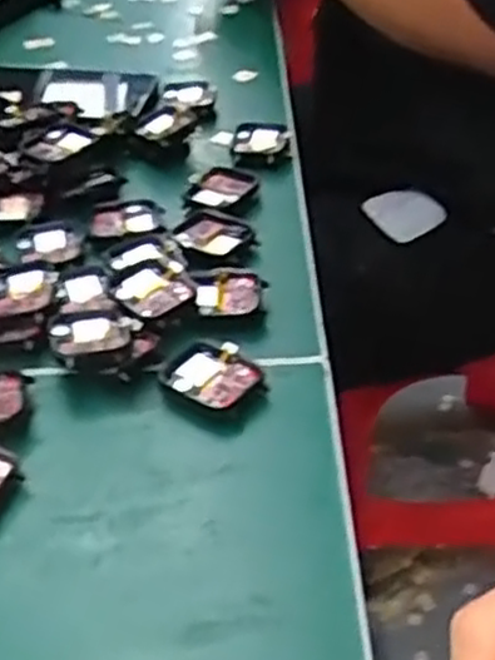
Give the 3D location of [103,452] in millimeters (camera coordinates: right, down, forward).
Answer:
(-64, 55, 386)

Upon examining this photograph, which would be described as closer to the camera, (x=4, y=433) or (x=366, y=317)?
(x=4, y=433)

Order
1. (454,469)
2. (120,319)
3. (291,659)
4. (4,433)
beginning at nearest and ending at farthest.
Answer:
1. (291,659)
2. (4,433)
3. (120,319)
4. (454,469)

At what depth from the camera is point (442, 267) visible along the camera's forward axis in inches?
31.76

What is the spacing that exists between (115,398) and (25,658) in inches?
5.30

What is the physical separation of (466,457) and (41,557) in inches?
44.57

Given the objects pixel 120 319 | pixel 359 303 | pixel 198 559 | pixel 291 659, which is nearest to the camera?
pixel 291 659

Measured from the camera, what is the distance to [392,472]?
1319 millimetres

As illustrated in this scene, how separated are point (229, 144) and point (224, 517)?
314mm

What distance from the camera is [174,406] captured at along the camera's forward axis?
395 millimetres

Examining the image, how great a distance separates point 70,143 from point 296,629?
0.34 meters

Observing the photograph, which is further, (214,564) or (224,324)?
(224,324)

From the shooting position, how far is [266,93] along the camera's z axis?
0.69 m

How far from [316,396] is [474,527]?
765 millimetres

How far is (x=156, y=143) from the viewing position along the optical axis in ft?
1.87

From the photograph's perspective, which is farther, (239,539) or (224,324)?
(224,324)

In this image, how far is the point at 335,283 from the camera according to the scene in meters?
0.81

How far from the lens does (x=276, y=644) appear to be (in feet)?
1.02

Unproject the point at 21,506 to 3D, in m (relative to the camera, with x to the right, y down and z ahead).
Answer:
(-0.094, 0.074, 0.360)

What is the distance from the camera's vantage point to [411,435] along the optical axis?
4.500 ft

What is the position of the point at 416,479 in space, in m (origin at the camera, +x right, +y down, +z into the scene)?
(0.257, 0.227, 1.330)

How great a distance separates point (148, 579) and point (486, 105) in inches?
23.14

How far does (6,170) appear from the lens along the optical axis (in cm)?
53.7
